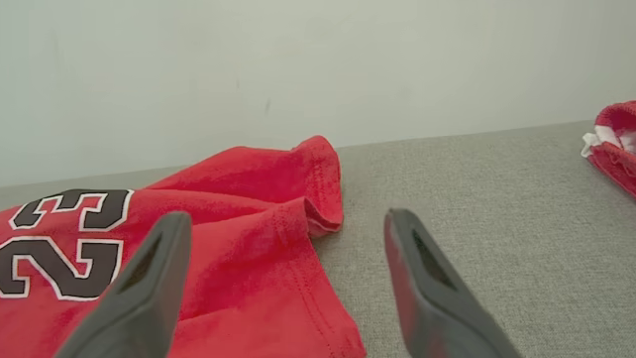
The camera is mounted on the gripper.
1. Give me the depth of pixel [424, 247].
roughly 3.9in
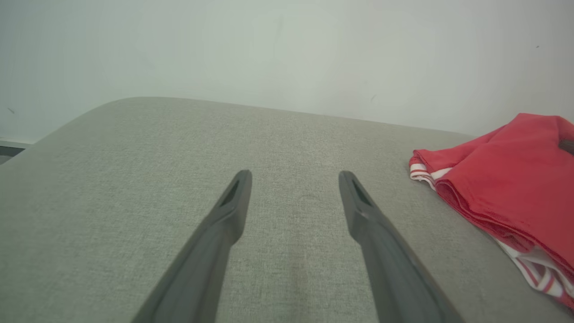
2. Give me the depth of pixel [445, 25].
roughly 19.5in
